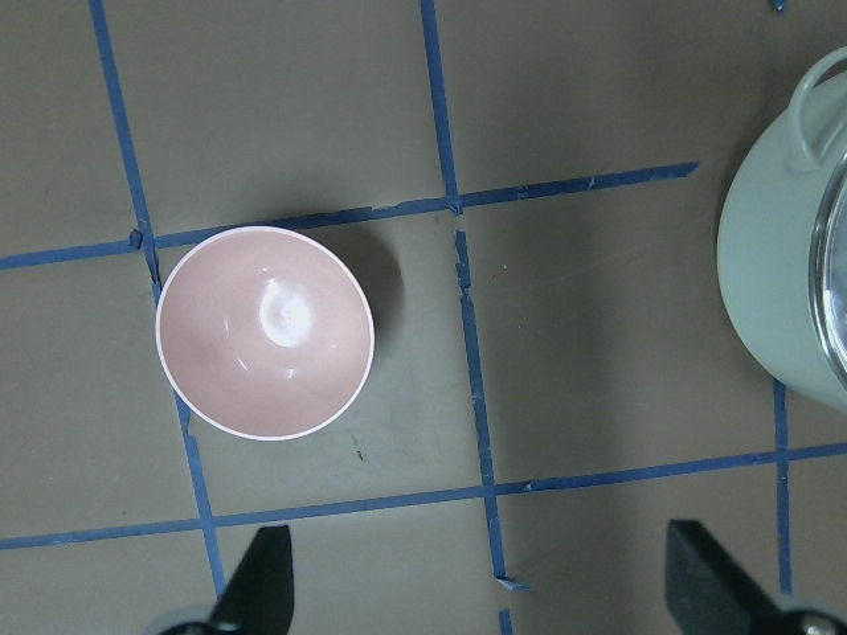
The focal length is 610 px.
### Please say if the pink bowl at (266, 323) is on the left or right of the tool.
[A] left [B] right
A

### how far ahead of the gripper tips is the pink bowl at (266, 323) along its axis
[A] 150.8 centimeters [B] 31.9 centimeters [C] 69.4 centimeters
B

